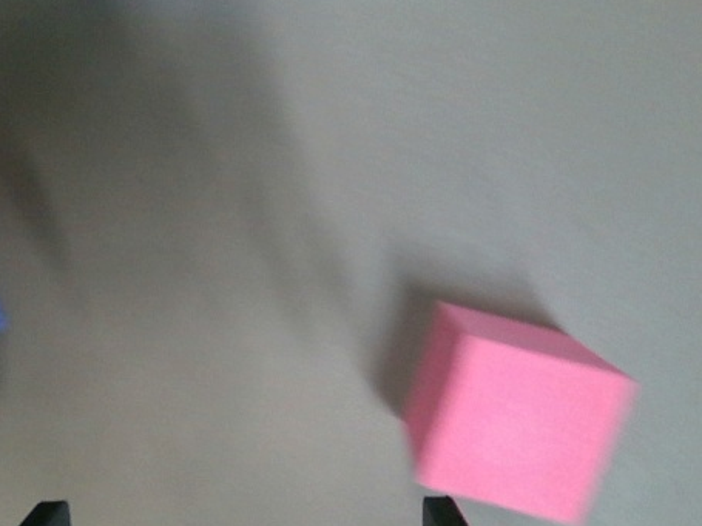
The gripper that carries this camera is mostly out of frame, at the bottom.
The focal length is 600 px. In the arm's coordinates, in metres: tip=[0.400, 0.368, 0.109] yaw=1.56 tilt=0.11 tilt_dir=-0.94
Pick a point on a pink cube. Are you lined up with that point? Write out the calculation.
Pink cube: at (516, 412)
Going straight down, the gripper lands at: (282, 373)
Gap right in the picture ≈ 0.087 m
Gap up in the picture ≈ 0.006 m, after correcting for the viewing angle (in raw pixels, the point is below the landing spot)
Picture right, in the arm's axes = (cos(yaw), sin(yaw)) = (cos(1.56), sin(1.56)) = (0.011, 1.000)
Picture up, in the arm's axes = (-sin(yaw), cos(yaw)) = (-1.000, 0.011)
Move = gap right × picture right + gap up × picture up = 0.087 × (0.011, 1.000) + 0.006 × (-1.000, 0.011) = (-0.005, 0.087) m
Goal = tip + move = (0.400, 0.368) + (-0.005, 0.087) = (0.395, 0.455) m
Length of the move = √((-0.005)² + 0.087²) = 0.087 m
Lined up (within 0.02 m)? 0.087 ≥ 0.02, so no
